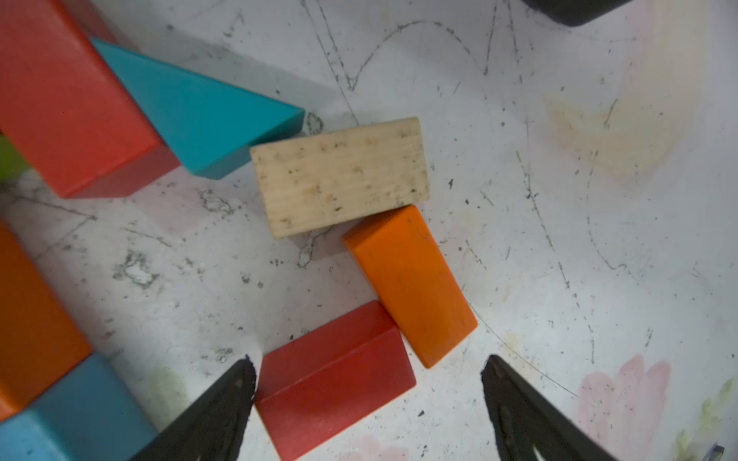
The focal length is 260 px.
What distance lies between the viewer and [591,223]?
0.166m

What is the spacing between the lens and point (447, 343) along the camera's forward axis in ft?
0.358

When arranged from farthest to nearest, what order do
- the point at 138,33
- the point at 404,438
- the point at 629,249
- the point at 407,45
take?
1. the point at 629,249
2. the point at 404,438
3. the point at 407,45
4. the point at 138,33

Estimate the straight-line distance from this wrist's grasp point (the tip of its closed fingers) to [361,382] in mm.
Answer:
9

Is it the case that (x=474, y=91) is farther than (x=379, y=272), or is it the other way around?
(x=474, y=91)

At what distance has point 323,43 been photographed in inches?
4.35

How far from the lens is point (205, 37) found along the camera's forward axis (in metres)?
0.099

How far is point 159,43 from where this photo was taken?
9.5cm

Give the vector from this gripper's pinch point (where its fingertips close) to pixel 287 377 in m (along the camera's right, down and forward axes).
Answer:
(-0.030, 0.003, 0.003)

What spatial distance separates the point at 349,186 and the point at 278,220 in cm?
2.6

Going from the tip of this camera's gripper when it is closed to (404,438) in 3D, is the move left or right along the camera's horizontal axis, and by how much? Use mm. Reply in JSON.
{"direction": "right", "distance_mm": 21}

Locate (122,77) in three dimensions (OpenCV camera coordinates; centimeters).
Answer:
(-6.6, -3.8, 7.0)

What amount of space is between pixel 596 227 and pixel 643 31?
0.116m

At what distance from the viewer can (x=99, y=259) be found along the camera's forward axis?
97 millimetres

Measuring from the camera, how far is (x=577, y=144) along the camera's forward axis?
155 millimetres

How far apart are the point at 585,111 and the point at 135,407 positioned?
26.6cm

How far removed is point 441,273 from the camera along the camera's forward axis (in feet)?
0.344

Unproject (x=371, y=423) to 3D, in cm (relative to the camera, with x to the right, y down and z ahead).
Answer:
(0.3, 9.7, 13.7)

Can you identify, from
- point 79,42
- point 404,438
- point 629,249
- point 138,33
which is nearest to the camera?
point 79,42

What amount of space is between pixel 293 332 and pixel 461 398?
0.349 ft

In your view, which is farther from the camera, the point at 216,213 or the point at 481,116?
the point at 481,116

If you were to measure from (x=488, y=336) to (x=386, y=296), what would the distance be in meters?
0.091

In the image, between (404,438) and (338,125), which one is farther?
(404,438)

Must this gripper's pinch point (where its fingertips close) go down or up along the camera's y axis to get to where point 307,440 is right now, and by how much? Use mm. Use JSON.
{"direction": "down", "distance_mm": 25}

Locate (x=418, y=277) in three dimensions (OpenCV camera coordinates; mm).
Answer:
(21, 19, 102)

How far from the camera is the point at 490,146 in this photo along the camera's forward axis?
13.9 cm

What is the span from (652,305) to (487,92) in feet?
0.660
